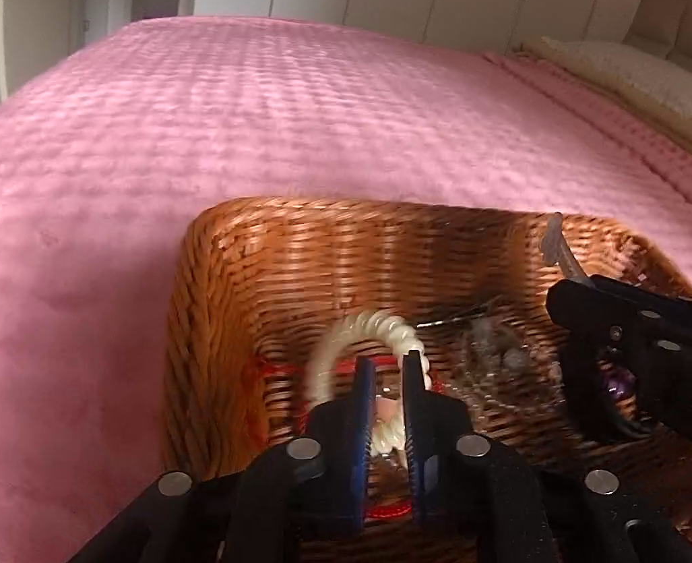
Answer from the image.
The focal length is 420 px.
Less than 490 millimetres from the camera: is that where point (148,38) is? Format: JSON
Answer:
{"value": false}
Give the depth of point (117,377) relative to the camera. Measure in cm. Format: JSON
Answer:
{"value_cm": 17.0}
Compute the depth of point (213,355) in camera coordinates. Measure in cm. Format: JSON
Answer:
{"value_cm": 13.1}
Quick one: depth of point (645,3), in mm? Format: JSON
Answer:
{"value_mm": 1163}
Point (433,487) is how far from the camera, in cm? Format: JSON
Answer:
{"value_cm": 7.1}
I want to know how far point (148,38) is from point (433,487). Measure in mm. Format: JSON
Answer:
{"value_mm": 966}
